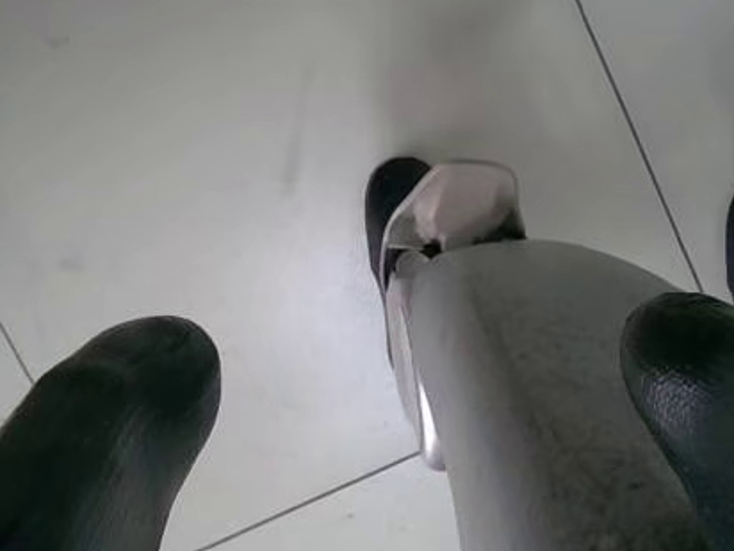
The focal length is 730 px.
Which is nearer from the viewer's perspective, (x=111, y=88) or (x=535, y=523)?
(x=535, y=523)

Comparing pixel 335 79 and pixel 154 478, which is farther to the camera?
pixel 335 79

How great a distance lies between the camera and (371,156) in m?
0.593

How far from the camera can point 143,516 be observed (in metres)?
0.080

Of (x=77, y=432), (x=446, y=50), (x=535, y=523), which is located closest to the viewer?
(x=77, y=432)

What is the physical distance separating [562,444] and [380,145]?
485 mm

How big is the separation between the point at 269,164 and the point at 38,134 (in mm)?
196

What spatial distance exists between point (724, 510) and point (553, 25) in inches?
21.69

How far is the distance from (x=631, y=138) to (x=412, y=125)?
17.8 centimetres

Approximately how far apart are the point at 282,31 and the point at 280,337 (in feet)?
0.830

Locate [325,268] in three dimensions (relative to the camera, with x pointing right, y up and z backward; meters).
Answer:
(-0.035, 0.007, -0.611)

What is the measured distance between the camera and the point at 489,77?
22.88 inches

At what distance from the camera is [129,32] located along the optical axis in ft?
1.910

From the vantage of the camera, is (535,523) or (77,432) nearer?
(77,432)

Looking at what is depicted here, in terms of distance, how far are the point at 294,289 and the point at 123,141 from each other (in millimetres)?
187

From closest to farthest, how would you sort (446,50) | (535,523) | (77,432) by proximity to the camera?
(77,432), (535,523), (446,50)

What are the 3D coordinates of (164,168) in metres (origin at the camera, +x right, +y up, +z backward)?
(-0.167, 0.089, -0.600)

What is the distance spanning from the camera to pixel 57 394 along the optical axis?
74 millimetres

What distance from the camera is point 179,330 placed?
0.307 ft

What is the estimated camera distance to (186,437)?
92mm

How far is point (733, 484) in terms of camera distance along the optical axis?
80 millimetres

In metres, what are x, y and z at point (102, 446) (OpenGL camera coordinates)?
(-0.026, -0.017, -0.071)

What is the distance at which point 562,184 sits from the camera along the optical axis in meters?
0.595
